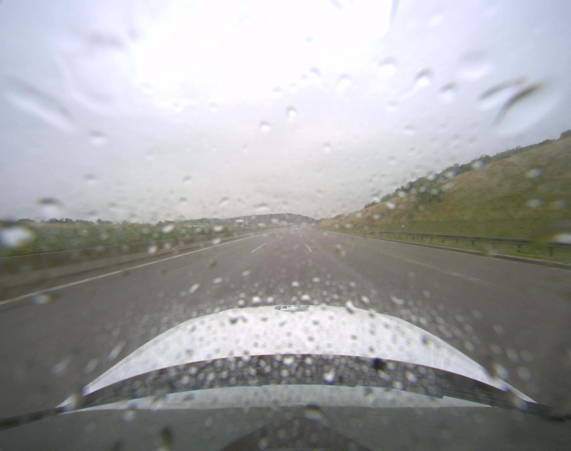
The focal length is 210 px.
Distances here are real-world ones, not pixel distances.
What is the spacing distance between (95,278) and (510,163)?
35380 millimetres

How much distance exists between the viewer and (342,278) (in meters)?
6.02

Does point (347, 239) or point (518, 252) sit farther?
point (347, 239)

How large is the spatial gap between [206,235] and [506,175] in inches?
1147

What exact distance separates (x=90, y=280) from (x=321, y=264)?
7469 millimetres

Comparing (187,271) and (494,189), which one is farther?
(494,189)

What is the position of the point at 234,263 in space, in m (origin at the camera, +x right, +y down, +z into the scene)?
(-2.26, 1.57, 8.79)

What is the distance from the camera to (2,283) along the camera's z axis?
5380 mm

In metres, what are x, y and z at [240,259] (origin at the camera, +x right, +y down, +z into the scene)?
(-2.25, 1.60, 9.79)

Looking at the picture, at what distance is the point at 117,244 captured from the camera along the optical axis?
941cm

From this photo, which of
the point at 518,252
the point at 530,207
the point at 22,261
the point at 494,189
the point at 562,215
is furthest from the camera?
the point at 494,189

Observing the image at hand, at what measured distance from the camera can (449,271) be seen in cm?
674

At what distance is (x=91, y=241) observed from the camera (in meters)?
8.57

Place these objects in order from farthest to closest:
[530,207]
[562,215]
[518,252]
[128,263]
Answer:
[530,207] > [562,215] > [518,252] > [128,263]

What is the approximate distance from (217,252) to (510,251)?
15529 millimetres

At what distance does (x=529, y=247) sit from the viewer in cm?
1032

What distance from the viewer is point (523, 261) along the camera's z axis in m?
8.78

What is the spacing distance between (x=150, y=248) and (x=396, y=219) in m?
31.4

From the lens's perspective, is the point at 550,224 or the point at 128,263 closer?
the point at 128,263

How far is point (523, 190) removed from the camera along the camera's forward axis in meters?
16.4

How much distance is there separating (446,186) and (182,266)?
35.3m

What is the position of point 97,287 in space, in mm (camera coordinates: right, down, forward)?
(-5111, 1651, 5697)

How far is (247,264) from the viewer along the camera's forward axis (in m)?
8.67
